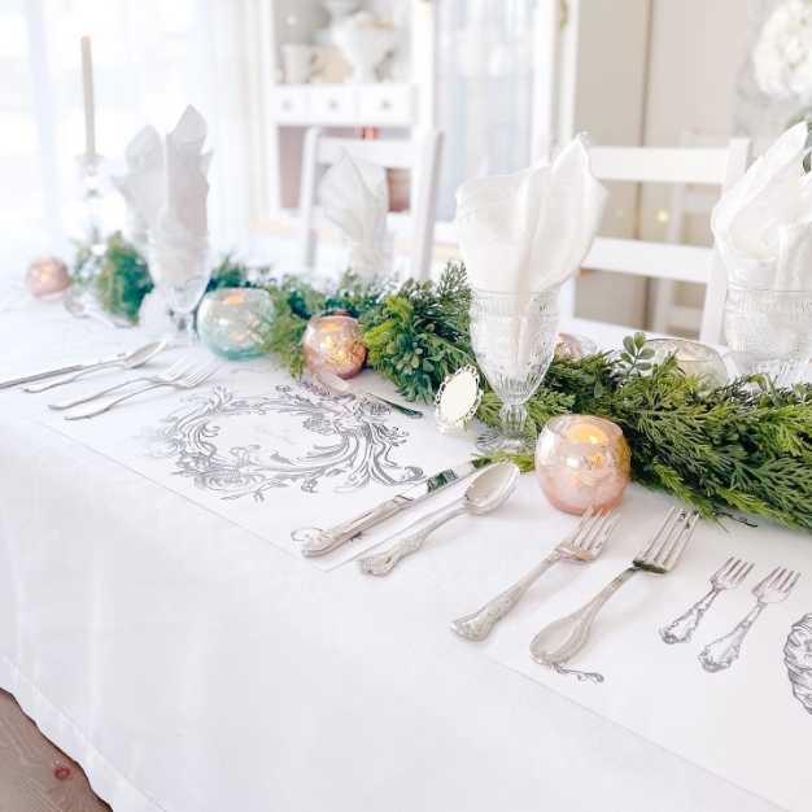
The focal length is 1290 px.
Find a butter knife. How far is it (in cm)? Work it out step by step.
Position in the image: (382, 511)
Edges: (301, 550), (485, 459)
Size in the image = √((485 - 301)² + (550 - 459)²) = 205 px
Physical size ≈ 17.5 cm
Distance from the camera = focal length · physical size / size in the image = 1290 · 17.5 / 205 = 110.1 cm
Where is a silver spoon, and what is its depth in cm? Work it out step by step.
Position in the image: (466, 503)
Edges: (362, 571), (518, 468)
Size in the image = √((518 - 362)² + (571 - 468)²) = 187 px
Physical size ≈ 16.4 cm
Distance from the camera = focal length · physical size / size in the image = 1290 · 16.4 / 187 = 113.1 cm
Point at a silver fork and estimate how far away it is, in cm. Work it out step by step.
Position in the image: (561, 553)
Edges: (461, 636), (616, 514)
Size in the image = √((616 - 461)² + (636 - 514)²) = 197 px
Physical size ≈ 16.0 cm
Distance from the camera = focal length · physical size / size in the image = 1290 · 16.0 / 197 = 104.8 cm
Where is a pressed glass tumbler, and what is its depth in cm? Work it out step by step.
Position in the image: (514, 354)
Edges: (510, 450), (515, 293)
Size in the image = √((515 - 510)² + (450 - 293)²) = 157 px
Physical size ≈ 14.6 cm
Distance from the camera = focal length · physical size / size in the image = 1290 · 14.6 / 157 = 120.0 cm
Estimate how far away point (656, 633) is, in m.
0.954
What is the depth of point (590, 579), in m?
1.025
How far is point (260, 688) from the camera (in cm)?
101.1
